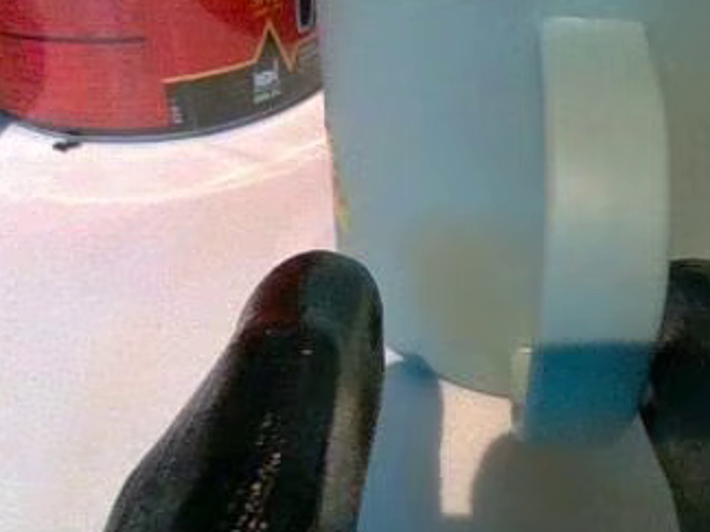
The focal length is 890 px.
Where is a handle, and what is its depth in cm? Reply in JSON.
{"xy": [597, 211], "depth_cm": 7.7}
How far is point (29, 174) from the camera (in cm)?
19.0
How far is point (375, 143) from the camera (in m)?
0.125
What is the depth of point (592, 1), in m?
0.100
